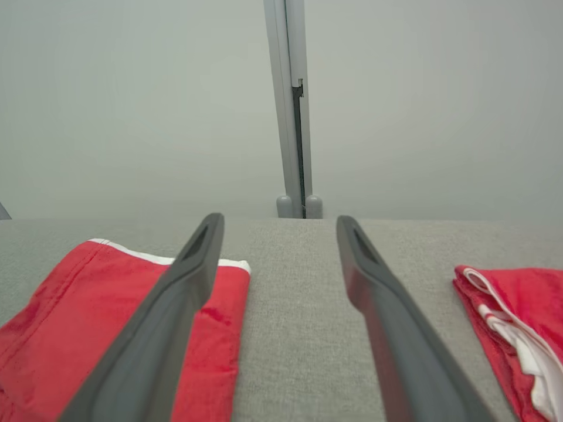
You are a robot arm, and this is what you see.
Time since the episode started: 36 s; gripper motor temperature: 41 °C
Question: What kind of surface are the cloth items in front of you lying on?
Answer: They are lying on a flat grey surface with a fine speckled texture.

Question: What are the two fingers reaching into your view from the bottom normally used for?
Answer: Gripping and picking things up

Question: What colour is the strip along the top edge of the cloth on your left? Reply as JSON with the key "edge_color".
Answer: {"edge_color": "white"}

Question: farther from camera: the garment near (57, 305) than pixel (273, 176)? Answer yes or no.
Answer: no

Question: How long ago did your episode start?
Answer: Your episode started 36 seconds ago.

